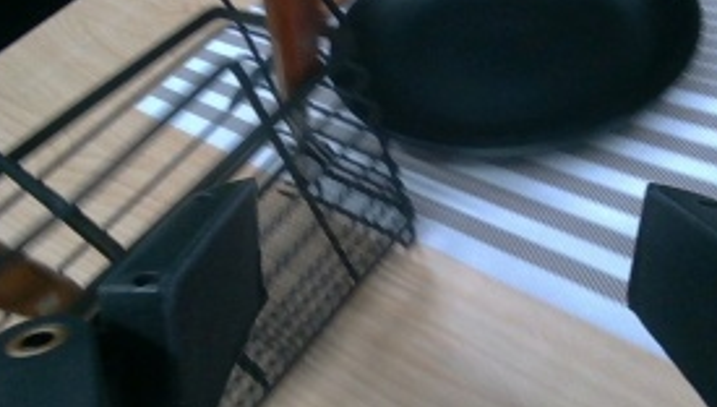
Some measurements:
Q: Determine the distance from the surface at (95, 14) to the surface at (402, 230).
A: 39.5 cm
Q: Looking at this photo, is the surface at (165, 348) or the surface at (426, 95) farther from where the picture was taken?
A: The surface at (426, 95)
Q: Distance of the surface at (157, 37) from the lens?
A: 46.5 cm
